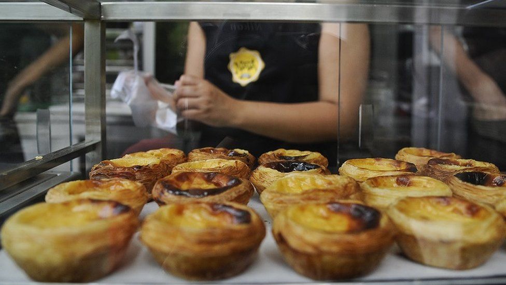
Q: Give me the width of the yellow badge, please. Give it in meters. Format: JSON
A: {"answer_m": 0.08}
Q: Determine the distance from the plastic bag located at (x=141, y=95) to the person behind counter located at (x=273, y=84). Give it in meters. Format: JSON
A: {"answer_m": 0.28}
Q: Estimate the distance from the camera to the plastic bag located at (x=141, y=95). Give it in meters. Format: JSON
A: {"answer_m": 1.45}
